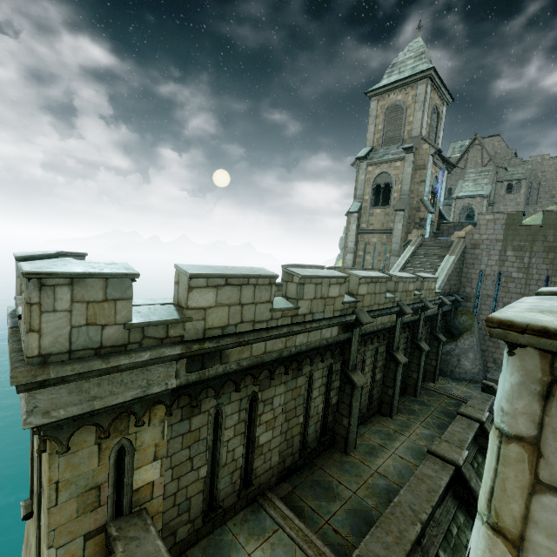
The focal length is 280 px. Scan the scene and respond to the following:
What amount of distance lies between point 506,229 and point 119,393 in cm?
2207

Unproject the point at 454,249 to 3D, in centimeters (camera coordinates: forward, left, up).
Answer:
(1869, -1183, 196)

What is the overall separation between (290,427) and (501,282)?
17548 mm

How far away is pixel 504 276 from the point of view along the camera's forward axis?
58.1ft

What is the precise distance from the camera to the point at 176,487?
5547 millimetres

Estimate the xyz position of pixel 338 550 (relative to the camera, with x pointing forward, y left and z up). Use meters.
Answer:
(6.23, -1.33, -6.08)

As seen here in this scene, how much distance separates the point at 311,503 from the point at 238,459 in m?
2.53

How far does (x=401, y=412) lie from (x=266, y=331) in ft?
31.4

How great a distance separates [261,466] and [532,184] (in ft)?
187

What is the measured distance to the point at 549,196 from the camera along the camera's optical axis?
41.8 m

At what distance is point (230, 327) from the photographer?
5.70 m

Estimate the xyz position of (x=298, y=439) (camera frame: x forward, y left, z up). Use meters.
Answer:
(8.23, -0.58, -4.75)

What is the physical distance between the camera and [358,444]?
9.90 m

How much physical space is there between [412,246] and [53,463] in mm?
21856

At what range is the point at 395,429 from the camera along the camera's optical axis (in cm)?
1098

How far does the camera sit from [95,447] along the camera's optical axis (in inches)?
175

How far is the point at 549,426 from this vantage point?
90 cm

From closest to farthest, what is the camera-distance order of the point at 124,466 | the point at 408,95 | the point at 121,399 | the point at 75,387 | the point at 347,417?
the point at 75,387
the point at 121,399
the point at 124,466
the point at 347,417
the point at 408,95

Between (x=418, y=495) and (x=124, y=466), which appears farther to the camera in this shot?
(x=418, y=495)

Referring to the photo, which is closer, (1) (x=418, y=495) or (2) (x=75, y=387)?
(2) (x=75, y=387)

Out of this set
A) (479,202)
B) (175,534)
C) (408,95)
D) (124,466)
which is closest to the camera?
(124,466)

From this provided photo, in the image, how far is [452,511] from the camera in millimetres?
7809

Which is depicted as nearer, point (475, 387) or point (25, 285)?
point (25, 285)
